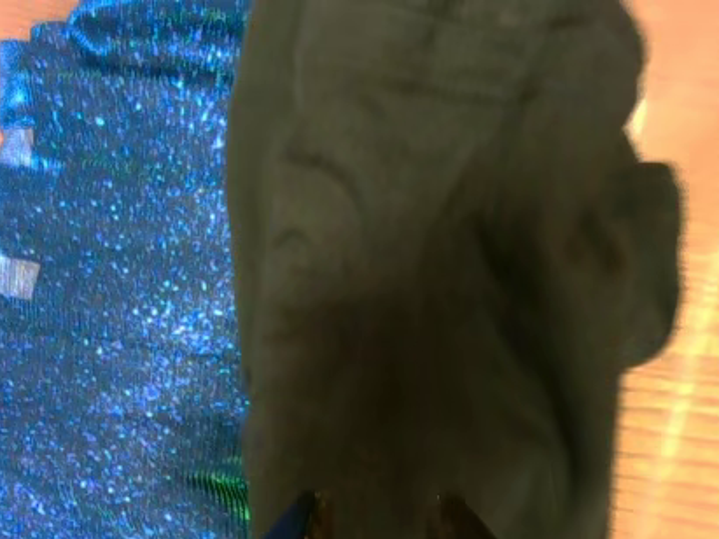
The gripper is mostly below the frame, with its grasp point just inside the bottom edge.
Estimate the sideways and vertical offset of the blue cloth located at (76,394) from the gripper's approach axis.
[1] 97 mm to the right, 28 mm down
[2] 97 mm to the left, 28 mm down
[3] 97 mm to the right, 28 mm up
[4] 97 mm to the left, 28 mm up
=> 2
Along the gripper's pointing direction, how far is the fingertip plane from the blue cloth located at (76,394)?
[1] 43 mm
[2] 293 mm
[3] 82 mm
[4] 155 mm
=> 3
